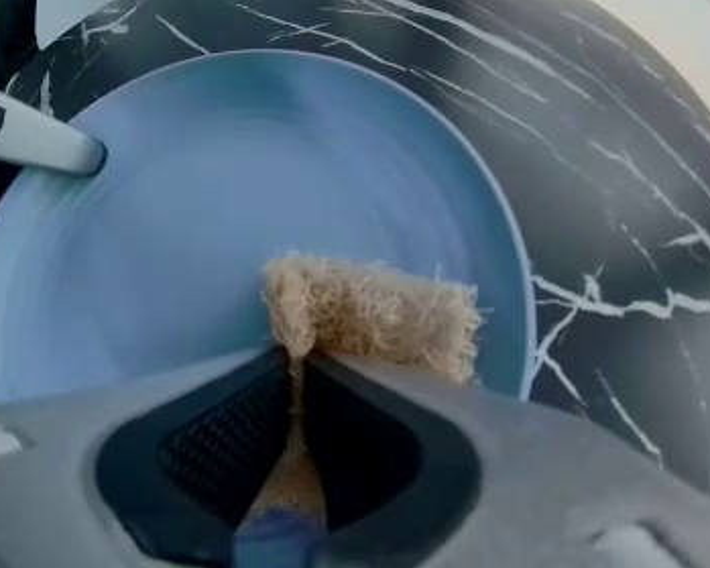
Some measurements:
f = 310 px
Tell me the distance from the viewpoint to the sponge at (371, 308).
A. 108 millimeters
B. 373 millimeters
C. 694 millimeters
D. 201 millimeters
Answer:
A
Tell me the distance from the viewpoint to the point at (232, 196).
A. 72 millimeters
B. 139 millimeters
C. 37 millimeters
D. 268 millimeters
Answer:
B
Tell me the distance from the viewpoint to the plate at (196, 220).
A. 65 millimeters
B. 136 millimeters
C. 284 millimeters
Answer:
B
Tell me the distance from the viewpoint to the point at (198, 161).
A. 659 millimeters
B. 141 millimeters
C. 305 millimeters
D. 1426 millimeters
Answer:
B
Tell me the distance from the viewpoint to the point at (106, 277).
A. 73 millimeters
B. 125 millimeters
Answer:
B
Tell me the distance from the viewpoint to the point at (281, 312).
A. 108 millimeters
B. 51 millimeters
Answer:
A
